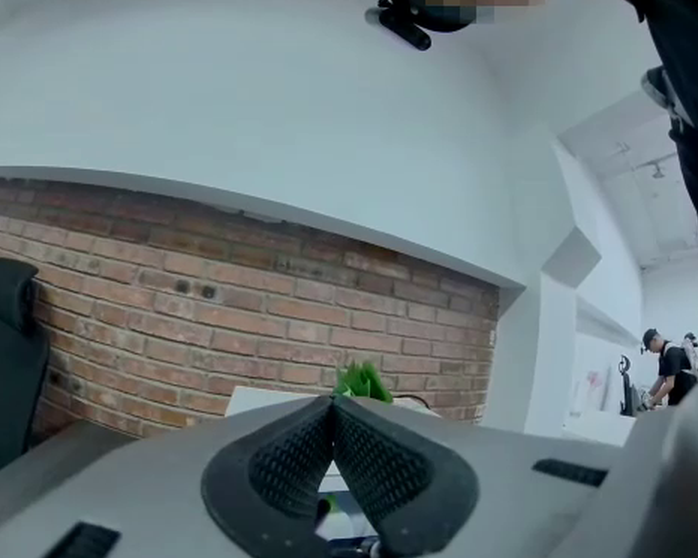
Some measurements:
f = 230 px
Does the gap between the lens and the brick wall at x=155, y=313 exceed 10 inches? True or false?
True.
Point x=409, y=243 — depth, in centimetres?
I'd say 58.6 centimetres.
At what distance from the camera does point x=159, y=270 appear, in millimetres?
It's roughly 466 millimetres from the lens.
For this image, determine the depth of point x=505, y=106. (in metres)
About 0.971 metres.
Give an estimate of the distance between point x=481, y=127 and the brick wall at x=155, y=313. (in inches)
52.8 inches or so.
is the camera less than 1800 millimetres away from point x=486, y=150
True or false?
True.
